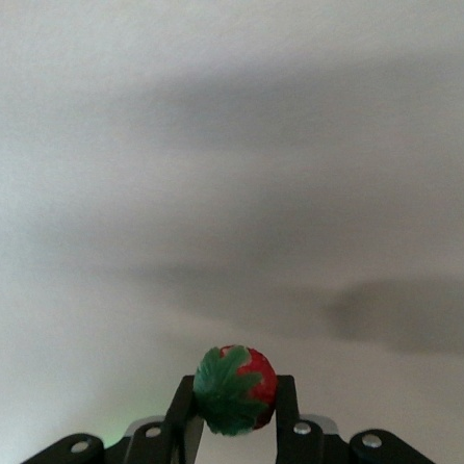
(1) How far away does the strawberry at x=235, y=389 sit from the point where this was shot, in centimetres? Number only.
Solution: 13.5
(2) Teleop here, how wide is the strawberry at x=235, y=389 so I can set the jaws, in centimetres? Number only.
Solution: 3.0
